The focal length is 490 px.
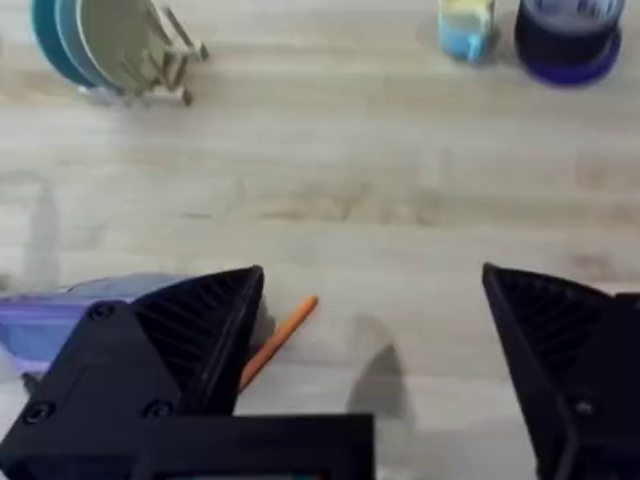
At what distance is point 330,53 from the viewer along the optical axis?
0.553m

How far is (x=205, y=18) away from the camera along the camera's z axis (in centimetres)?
61.0

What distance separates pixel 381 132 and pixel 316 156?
7.0 cm

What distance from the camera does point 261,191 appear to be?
0.497 m

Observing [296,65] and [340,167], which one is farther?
[296,65]

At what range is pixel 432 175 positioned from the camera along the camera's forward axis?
46.7 centimetres

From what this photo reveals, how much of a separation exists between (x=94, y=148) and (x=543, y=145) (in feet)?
1.543

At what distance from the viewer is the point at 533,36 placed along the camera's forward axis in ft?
1.483

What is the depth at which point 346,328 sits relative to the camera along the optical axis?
0.426 m

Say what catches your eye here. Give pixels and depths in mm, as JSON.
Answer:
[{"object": "bag", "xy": [31, 330], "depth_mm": 406}]

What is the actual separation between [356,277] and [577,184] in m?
0.221

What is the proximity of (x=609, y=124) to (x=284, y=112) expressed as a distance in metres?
0.329

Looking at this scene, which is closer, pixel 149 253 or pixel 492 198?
pixel 492 198

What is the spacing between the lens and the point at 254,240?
0.477m

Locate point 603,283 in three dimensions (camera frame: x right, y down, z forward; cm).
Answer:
(23.9, 3.7, 39.7)

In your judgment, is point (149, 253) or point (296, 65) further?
point (296, 65)

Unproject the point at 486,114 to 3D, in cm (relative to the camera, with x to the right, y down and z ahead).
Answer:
(16.8, -12.7, 48.3)

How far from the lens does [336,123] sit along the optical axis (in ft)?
1.683
